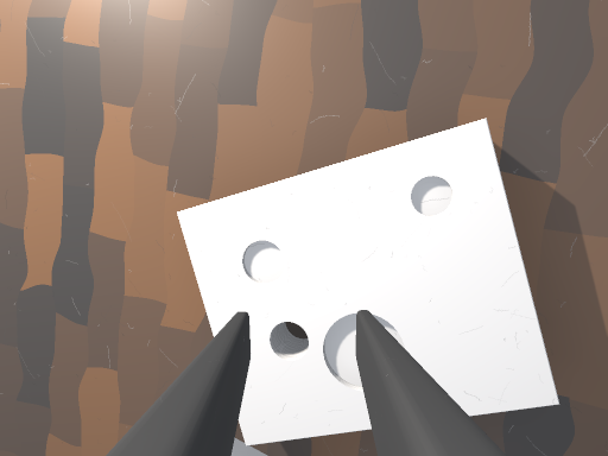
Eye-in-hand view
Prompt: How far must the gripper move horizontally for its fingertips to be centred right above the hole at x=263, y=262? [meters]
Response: 0.045

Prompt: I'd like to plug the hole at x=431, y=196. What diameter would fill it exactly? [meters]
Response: 0.020

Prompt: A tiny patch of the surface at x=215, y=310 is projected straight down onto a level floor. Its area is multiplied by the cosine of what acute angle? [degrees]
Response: 0

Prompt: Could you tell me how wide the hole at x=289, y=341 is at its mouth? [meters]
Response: 0.023

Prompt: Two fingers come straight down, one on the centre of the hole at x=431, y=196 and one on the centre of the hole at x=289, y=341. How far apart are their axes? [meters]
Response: 0.112

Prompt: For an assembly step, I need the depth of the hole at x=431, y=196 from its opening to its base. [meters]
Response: 0.004

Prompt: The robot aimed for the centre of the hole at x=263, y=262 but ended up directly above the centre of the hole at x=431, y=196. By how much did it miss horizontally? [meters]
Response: 0.098

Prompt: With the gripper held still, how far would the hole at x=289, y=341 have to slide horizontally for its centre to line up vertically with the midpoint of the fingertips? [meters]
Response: 0.051

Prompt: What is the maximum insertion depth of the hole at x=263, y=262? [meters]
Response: 0.003

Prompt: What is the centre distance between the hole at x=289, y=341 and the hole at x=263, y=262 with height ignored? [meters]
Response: 0.048

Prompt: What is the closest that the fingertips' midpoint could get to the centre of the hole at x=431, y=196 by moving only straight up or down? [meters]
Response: 0.062

